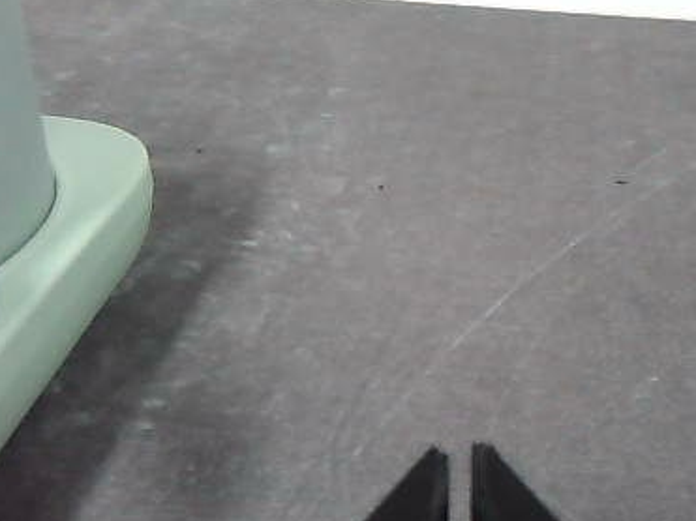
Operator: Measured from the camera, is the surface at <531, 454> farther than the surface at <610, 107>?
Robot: no
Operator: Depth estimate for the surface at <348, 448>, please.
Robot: 28.3 centimeters
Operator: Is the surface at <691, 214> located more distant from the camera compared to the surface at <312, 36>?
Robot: no
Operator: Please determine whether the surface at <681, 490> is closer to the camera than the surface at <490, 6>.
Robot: yes
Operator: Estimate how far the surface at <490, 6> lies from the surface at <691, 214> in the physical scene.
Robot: 33.7 centimeters
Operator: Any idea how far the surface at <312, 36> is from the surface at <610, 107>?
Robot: 22.6 centimeters
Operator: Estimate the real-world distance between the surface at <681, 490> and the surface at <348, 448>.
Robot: 11.0 centimeters
